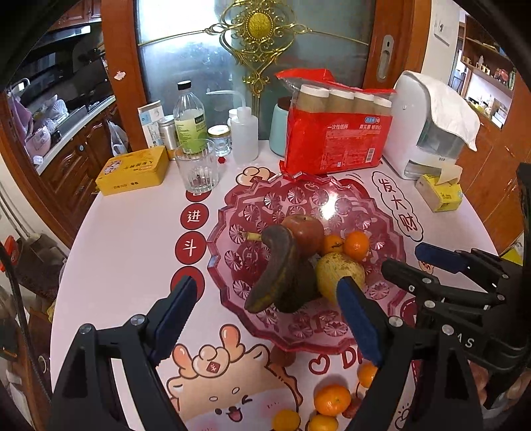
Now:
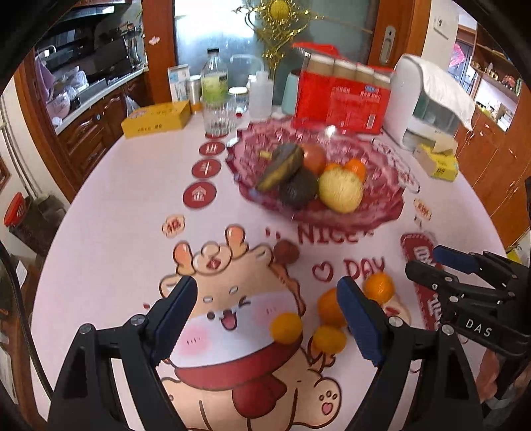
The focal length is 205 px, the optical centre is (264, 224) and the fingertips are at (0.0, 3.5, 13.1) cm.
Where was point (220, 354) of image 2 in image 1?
out of view
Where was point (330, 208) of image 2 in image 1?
[328, 300]
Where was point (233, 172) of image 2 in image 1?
[219, 283]
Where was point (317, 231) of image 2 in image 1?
[314, 322]
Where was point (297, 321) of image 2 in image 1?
[295, 416]
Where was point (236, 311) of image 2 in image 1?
[240, 407]
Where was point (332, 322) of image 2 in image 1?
[327, 412]
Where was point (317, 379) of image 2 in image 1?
out of view
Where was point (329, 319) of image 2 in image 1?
[324, 410]
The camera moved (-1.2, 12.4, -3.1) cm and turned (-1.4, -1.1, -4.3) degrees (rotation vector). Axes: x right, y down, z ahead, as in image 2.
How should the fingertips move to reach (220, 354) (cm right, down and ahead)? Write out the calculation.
In image 1: out of view, so can't triangulate
Depth ≈ 18.2 cm
Right of the camera ≈ -4.6 cm
Down from the camera ≈ 13.8 cm
From the fingertips = (right, down, depth) - fingertips = (-4.6, 13.8, 18.2) - (0.0, 3.5, 13.1) = (-4.6, 10.3, 5.1) cm
Between the fingers? no
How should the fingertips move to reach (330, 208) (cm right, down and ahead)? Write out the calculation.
In image 1: (328, 300)
Lens distortion: too large to triangulate
Depth ≈ 28.4 cm
Right of the camera ≈ 9.5 cm
Down from the camera ≈ -2.3 cm
From the fingertips = (right, down, depth) - fingertips = (9.5, -2.3, 28.4) - (0.0, 3.5, 13.1) = (9.5, -5.8, 15.3) cm
Between the fingers? no
